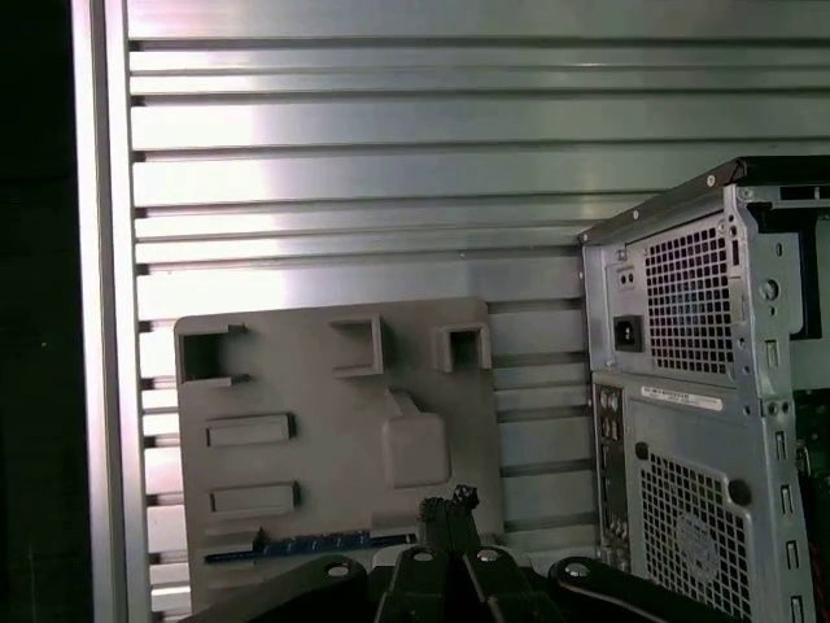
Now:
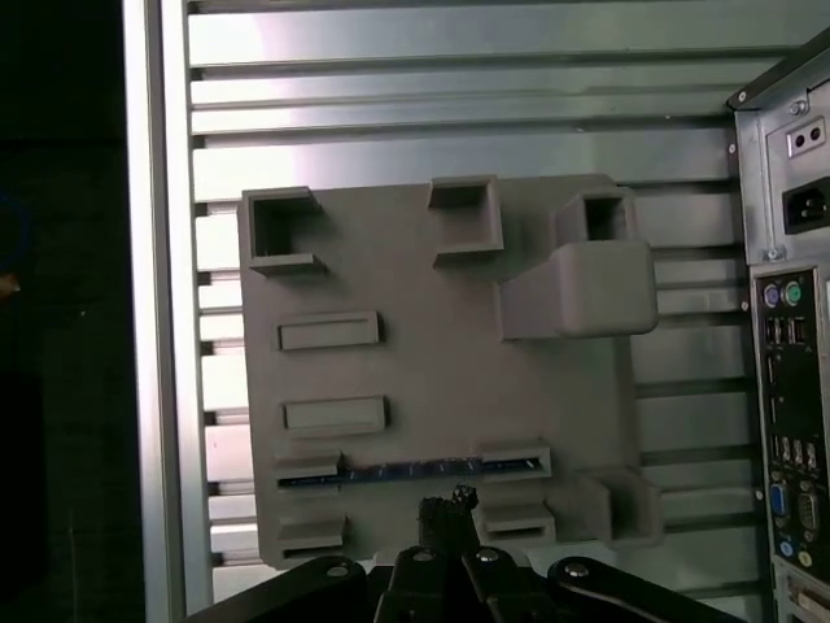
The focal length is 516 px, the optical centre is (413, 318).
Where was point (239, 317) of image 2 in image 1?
[176, 417]
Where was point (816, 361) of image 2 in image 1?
[625, 459]
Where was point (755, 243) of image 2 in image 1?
[599, 351]
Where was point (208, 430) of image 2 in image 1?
[149, 510]
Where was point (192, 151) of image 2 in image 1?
[136, 278]
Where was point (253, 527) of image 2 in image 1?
[187, 589]
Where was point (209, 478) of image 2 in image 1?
[150, 550]
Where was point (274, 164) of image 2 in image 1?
[205, 288]
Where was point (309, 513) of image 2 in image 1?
[233, 578]
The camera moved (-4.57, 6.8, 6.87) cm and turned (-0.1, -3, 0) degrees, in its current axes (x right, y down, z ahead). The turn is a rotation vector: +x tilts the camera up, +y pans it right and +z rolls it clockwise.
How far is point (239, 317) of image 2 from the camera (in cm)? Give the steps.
Same point in image 1: (176, 417)
Lens distortion: small
Without the rotation = (176, 417) rotated by (0.1, 3, 0) degrees = (208, 414)
Disparity in y = 414 - 317 = 97 px
Pixels from centre = 414 - 318 = 96 px
Depth = (focal length * move down - pixels from centre * move ahead) / disparity = (516 * 6.8 - 96 * 6.87) / 97 = (3508.8 - 659.52) / 97 = 2849.28 / 97 = 29.4 cm
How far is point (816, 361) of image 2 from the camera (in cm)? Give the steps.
Same point in image 1: (625, 459)
Lens distortion: small
Without the rotation = (625, 459) rotated by (0.1, 3, 0) degrees = (657, 461)
Disparity in x = 657 - 816 = -159 px
Pixels from centre = 657 - 413 = 244 px
Depth = (focal length * move right - pixels from centre * move ahead) / disparity = (516 * (-4.57) - 244 * 6.87) / (-159) = (-2358.12 - 1676.28) / (-159) = -4034.4 / (-159) = 25.4 cm
